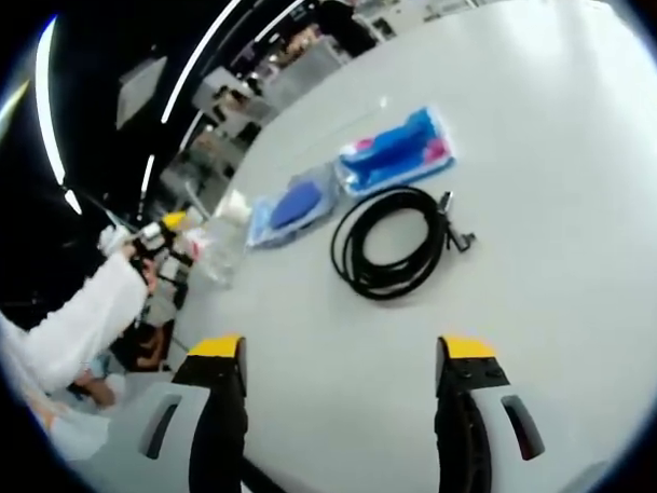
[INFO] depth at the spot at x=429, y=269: 154 millimetres.
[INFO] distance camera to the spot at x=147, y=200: 3583 millimetres.
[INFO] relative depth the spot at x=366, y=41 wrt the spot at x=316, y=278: 1577 millimetres.
